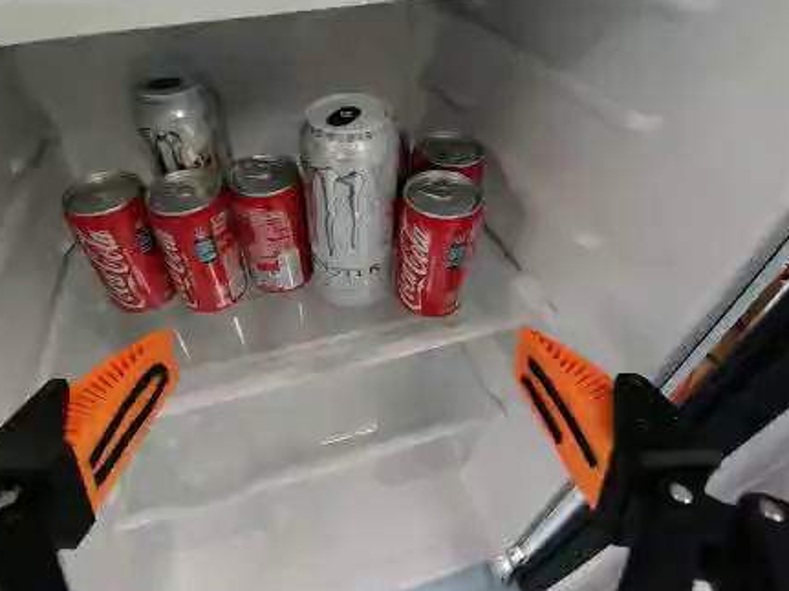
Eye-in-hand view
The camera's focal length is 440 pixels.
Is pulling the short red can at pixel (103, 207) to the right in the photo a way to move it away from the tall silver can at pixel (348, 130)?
no

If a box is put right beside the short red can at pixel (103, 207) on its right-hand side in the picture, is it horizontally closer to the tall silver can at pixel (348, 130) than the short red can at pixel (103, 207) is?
yes

